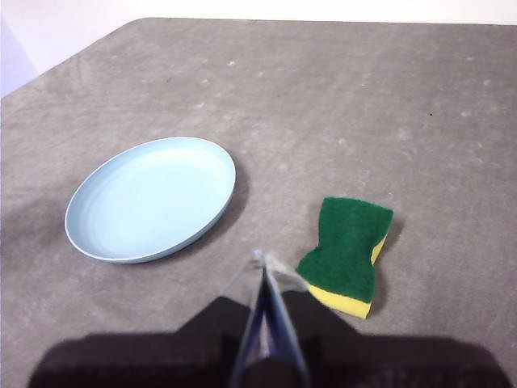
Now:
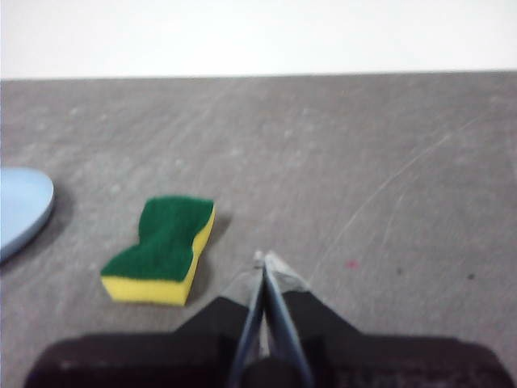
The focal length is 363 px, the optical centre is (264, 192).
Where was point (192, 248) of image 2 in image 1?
[371, 260]
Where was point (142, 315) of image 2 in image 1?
hidden
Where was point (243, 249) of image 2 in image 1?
[420, 264]
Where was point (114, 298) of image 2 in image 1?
hidden
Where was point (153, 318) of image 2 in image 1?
hidden
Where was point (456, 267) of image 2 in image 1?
out of view
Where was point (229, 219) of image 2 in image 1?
[401, 224]
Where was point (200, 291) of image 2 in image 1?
[378, 306]
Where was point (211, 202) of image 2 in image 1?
[390, 211]
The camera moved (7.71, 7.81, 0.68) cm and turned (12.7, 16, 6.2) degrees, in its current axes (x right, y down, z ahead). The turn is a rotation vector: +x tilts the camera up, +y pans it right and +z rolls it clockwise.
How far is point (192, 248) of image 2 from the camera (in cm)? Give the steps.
Match in image 1: (371, 260)
Lens distortion: small
With the camera's turn undone = (371, 260) rotated by (-12.7, -16, -6.2) degrees = (281, 336)
Shift in x = 281 − 192 = 89 px
Pixels from centre = 281 − 264 = 17 px
Depth = (focal length × move right − pixels from centre × move ahead) ÷ shift = (363 × 7.71 − 17 × 0.68) ÷ 89 = (2798.73 − 11.56) ÷ 89 = 2787.17 ÷ 89 = 31.3 cm
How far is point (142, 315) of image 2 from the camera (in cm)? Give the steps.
Match in image 1: hidden, so can't triangulate
Depth by eye ≈ 28.2 cm
